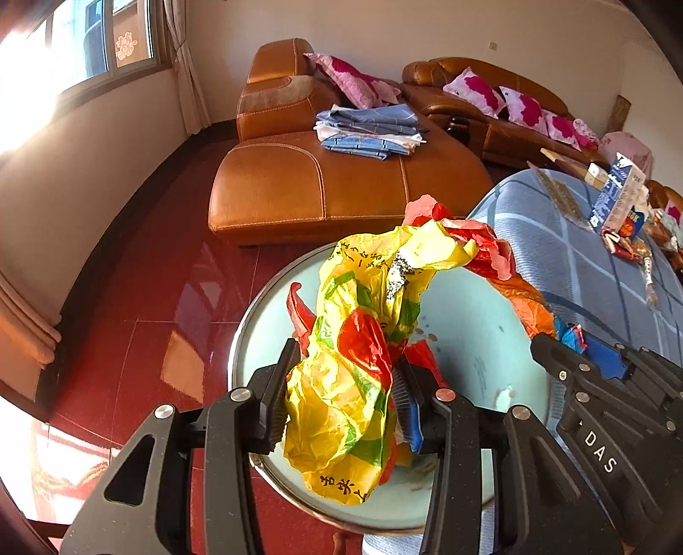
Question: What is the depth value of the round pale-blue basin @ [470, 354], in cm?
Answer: The distance from the camera to the round pale-blue basin @ [470, 354] is 24.0 cm.

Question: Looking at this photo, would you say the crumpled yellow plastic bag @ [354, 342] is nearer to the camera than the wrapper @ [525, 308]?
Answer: yes

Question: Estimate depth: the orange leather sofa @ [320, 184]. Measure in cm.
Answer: Seen from the camera, the orange leather sofa @ [320, 184] lies at a depth of 74.3 cm.

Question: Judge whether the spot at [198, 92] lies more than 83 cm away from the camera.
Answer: yes

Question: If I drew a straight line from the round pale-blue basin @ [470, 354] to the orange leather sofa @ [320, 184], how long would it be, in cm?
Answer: The 3D distance between the round pale-blue basin @ [470, 354] and the orange leather sofa @ [320, 184] comes to 64.9 cm.

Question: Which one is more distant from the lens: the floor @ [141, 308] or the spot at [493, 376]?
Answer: Of the floor @ [141, 308] and the spot at [493, 376], the more remote from the camera is the floor @ [141, 308].

